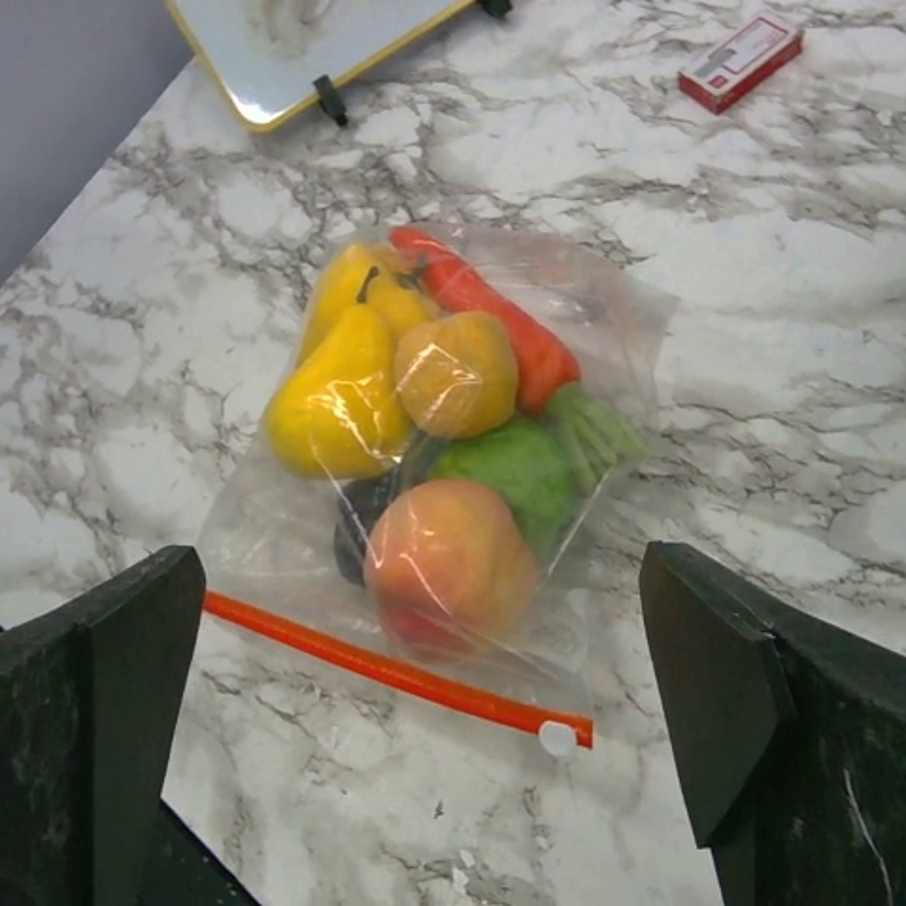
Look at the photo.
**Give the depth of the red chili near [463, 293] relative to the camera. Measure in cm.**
approximately 42.7 cm

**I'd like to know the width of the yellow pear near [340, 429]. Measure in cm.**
approximately 6.6 cm

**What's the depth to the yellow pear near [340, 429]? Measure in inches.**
approximately 15.2 in

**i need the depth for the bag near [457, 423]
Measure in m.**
approximately 0.380 m

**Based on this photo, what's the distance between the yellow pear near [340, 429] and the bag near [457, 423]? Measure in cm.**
approximately 5.5 cm

